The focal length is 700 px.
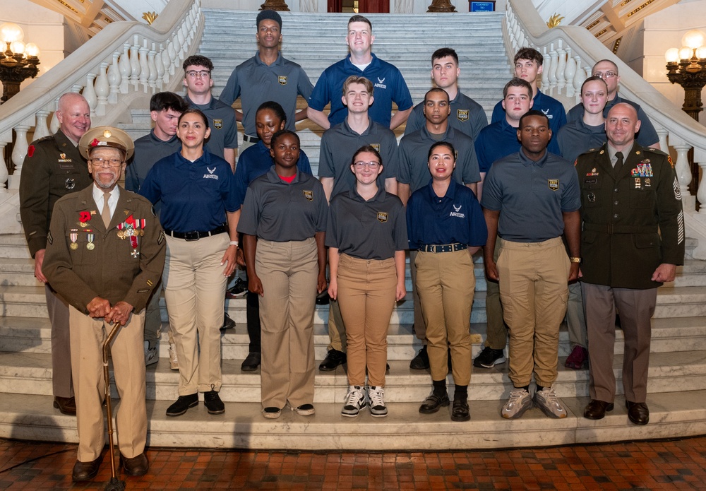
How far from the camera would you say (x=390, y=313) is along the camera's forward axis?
16.0 ft

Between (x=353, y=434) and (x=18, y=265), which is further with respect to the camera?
(x=18, y=265)

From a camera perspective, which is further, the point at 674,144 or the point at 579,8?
the point at 579,8

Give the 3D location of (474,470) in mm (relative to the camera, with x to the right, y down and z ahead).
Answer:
(782, 1445, 4465)

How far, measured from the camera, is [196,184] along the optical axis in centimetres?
473

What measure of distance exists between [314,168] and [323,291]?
2.90 metres

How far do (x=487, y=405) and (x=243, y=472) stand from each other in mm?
1846

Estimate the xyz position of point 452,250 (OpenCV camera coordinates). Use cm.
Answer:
(69, 3, 482)

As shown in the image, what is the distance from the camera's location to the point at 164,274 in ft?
15.8

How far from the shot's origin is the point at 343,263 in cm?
484

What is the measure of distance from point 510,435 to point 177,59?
7453mm

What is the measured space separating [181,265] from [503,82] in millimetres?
6586

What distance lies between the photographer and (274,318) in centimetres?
479

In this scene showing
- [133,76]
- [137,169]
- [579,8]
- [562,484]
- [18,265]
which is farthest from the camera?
[579,8]

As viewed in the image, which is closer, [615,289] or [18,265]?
[615,289]

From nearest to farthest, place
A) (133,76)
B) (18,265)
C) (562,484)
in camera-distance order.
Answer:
(562,484) < (18,265) < (133,76)

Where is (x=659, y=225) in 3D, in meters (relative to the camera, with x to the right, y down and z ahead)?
(2.17, -0.14, 4.93)

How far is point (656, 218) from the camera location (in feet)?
16.1

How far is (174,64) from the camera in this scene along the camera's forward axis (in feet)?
32.3

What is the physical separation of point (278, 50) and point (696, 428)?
15.5ft

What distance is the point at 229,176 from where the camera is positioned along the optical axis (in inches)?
190

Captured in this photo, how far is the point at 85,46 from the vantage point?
8.12 meters

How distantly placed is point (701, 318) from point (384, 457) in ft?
10.8
